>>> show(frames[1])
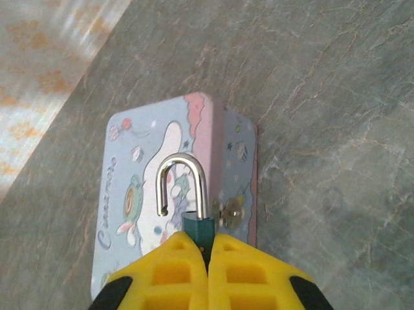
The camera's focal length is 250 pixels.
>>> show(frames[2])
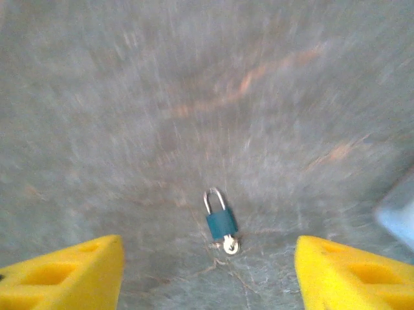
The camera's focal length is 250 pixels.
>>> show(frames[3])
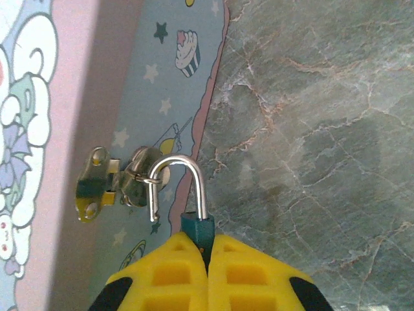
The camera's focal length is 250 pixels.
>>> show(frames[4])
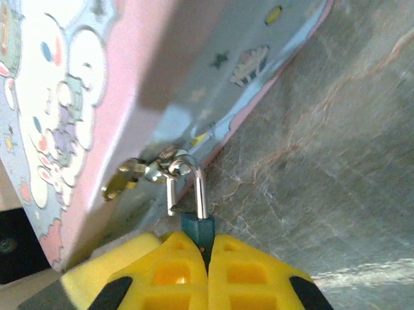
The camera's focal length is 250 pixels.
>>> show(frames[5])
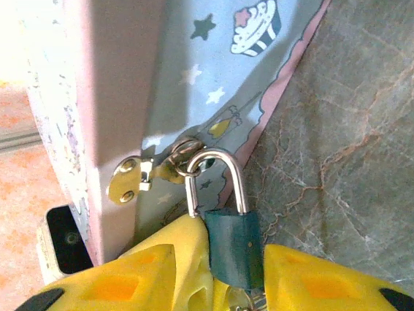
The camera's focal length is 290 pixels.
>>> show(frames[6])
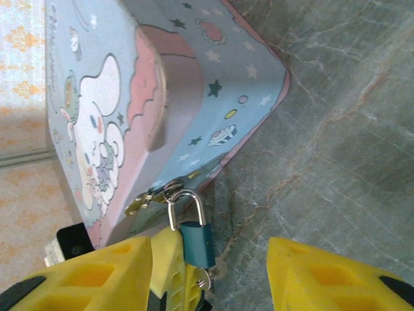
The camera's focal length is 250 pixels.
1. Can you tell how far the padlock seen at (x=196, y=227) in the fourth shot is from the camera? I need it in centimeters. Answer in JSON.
{"value_cm": 8.5}
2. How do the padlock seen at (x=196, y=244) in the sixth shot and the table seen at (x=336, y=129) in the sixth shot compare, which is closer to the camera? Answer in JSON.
{"value": "table"}
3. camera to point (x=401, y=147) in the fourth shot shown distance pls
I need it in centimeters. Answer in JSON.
{"value_cm": 8.8}
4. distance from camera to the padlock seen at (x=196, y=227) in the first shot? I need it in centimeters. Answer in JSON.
{"value_cm": 8.7}
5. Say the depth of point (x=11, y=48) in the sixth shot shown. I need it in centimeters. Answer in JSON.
{"value_cm": 49.3}
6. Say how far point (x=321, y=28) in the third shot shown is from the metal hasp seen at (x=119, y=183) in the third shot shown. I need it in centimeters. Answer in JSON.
{"value_cm": 10.1}
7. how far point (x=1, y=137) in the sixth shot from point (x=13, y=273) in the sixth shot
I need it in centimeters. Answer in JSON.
{"value_cm": 36.1}
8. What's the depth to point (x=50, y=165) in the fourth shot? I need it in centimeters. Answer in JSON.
{"value_cm": 10.2}
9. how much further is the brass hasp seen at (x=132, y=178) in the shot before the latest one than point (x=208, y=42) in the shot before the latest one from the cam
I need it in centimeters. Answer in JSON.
{"value_cm": 2.2}
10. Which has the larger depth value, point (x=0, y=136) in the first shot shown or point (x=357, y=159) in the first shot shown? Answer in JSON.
{"value": "point (x=0, y=136) in the first shot shown"}
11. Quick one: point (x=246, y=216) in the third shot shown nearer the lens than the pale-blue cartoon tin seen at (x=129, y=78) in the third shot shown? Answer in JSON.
{"value": false}
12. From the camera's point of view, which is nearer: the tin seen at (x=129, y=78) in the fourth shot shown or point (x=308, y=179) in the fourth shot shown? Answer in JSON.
{"value": "tin seen at (x=129, y=78) in the fourth shot shown"}
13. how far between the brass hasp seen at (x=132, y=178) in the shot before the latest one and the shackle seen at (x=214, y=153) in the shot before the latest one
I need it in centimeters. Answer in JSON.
{"value_cm": 2.8}
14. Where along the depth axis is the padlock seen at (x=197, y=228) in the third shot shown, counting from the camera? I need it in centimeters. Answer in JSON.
{"value_cm": 8.6}
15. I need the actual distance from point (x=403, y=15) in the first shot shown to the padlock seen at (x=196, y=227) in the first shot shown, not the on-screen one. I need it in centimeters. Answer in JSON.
{"value_cm": 20.9}
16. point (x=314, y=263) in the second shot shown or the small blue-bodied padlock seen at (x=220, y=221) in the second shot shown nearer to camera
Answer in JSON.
{"value": "point (x=314, y=263) in the second shot shown"}
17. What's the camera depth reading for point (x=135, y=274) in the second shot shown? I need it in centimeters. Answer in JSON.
{"value_cm": 26.8}
